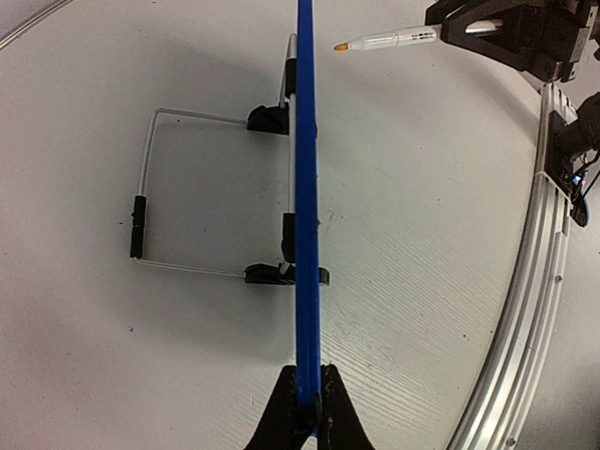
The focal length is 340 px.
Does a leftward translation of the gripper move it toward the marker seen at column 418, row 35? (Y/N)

N

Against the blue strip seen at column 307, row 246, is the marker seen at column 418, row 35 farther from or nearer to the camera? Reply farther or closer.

farther

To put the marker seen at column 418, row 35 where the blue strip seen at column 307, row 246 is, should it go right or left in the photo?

left

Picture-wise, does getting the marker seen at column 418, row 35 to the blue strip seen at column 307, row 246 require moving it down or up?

down

